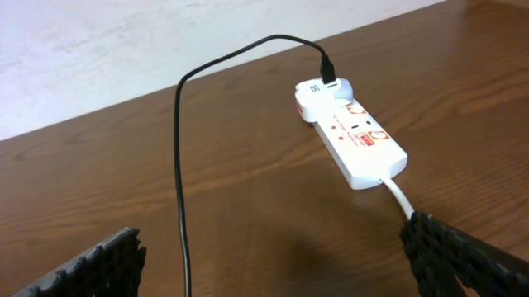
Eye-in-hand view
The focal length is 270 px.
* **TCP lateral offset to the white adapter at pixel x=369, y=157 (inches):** right by 4.3
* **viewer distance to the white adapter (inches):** 10.8
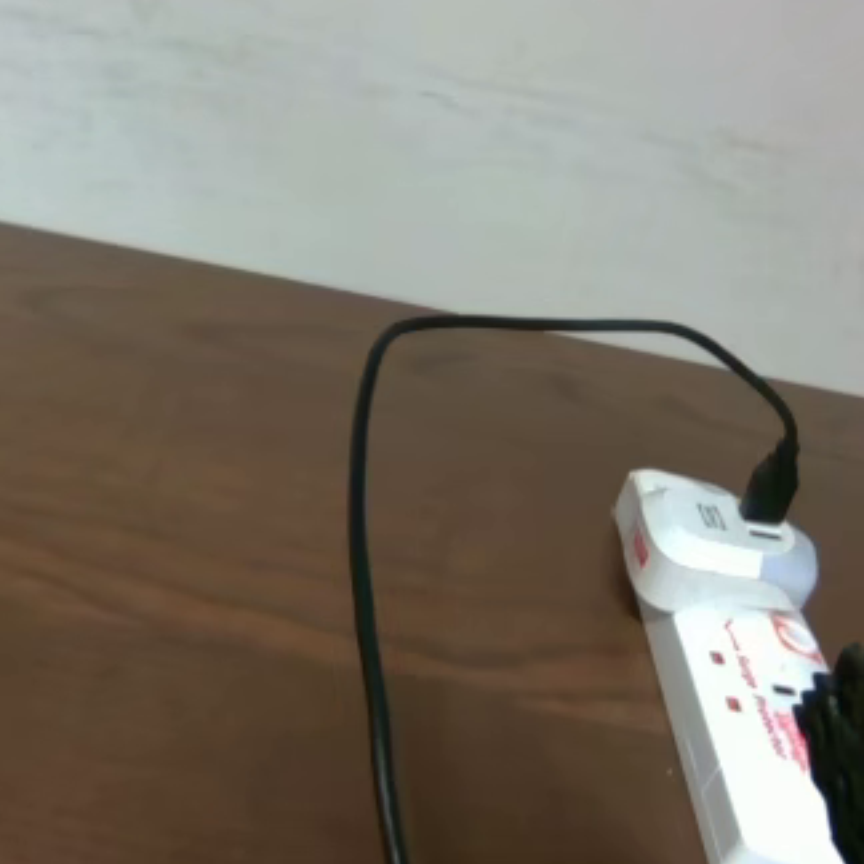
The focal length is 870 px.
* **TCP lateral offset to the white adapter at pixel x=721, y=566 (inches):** right by 5.3
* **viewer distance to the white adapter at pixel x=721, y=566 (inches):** 13.1
